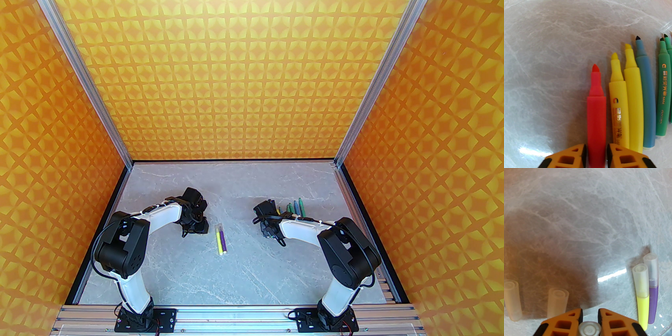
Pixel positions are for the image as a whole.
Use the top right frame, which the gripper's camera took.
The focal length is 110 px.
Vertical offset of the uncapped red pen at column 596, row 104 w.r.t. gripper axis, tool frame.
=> Estimate: 0.039 m up.
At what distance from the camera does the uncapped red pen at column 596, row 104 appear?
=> It's 0.079 m away.
